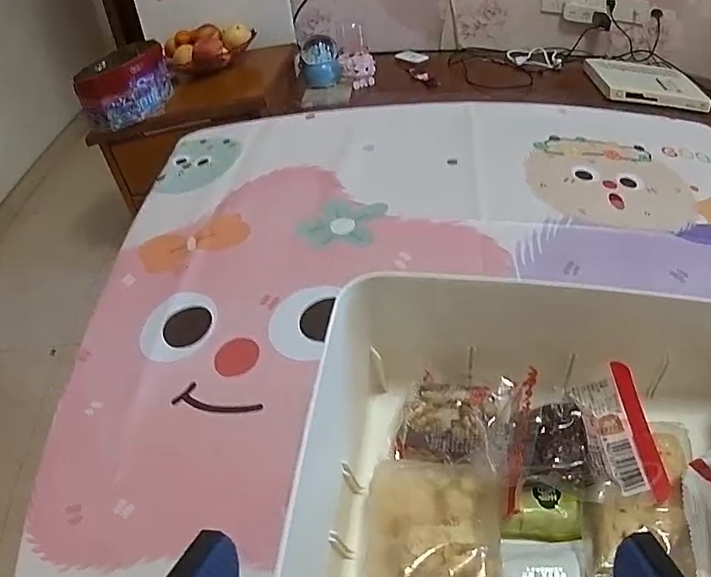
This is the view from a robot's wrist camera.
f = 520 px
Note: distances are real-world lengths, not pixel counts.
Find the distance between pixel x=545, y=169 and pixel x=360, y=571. 39.6 cm.
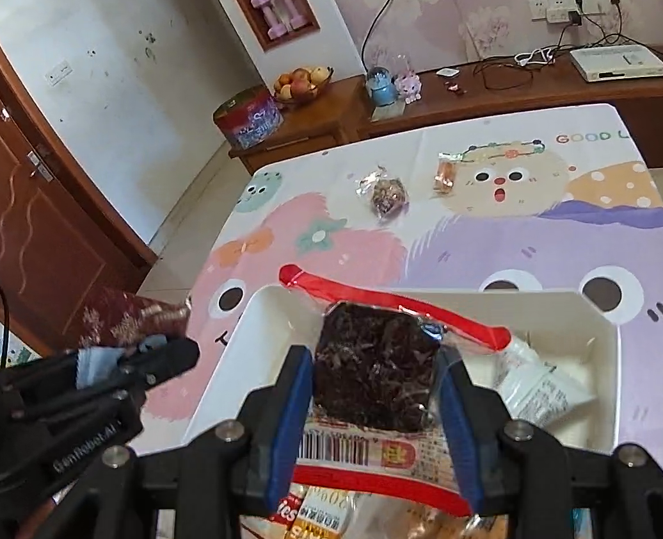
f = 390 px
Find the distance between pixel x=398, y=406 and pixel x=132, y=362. 13.4 cm.
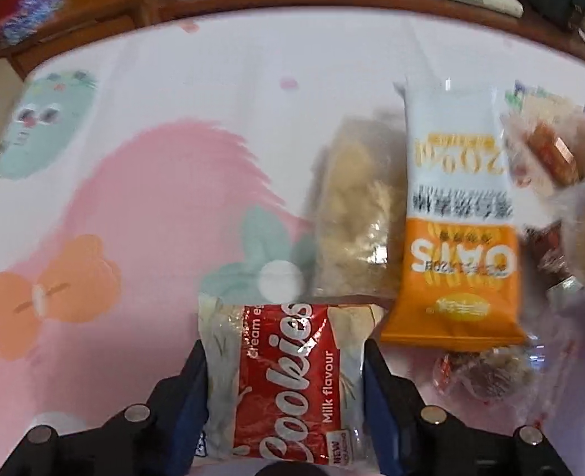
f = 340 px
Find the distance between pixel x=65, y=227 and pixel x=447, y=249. 19.8 cm.
